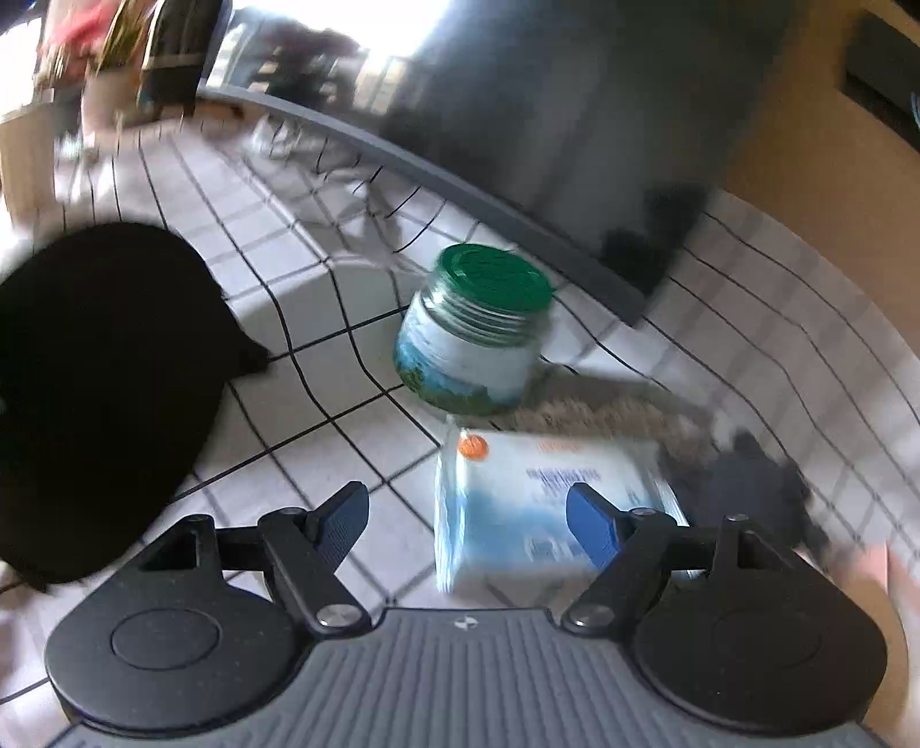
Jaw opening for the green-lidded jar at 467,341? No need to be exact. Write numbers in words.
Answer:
Seven centimetres
